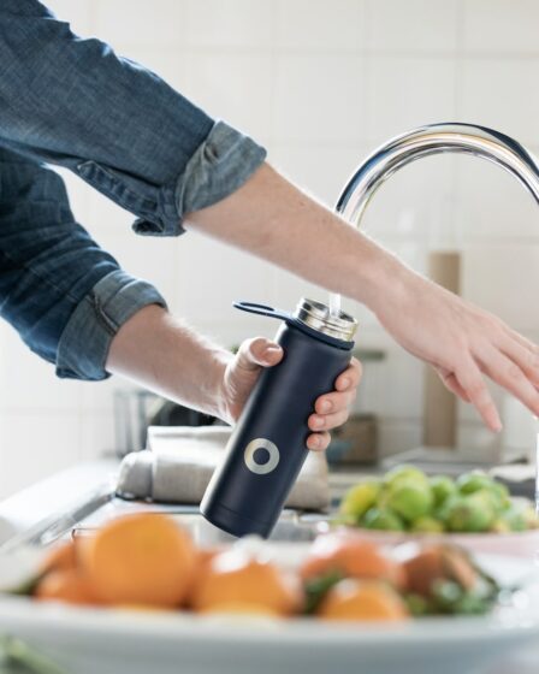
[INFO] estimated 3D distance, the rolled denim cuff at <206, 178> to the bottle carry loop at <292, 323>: 0.19 m.
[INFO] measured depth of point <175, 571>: 1.39 m.
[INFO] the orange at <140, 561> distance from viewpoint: 1.39 m.
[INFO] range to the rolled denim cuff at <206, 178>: 1.91 m.
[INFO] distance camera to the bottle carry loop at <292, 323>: 2.03 m.
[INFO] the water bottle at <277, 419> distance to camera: 2.04 m.
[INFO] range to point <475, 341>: 1.89 m.
